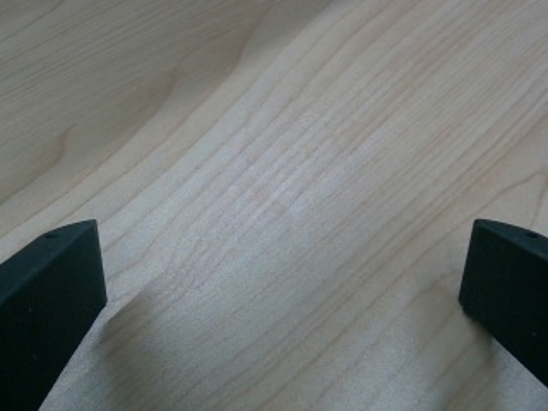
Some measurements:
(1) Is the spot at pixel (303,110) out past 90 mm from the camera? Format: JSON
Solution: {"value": true}
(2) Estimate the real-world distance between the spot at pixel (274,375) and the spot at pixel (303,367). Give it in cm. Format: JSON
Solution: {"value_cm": 1.1}
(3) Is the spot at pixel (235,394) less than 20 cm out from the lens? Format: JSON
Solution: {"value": true}
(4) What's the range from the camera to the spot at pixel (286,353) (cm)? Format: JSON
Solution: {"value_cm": 13.9}
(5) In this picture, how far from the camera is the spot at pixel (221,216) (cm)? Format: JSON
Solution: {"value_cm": 16.8}
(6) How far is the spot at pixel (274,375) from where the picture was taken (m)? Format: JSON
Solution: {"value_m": 0.136}
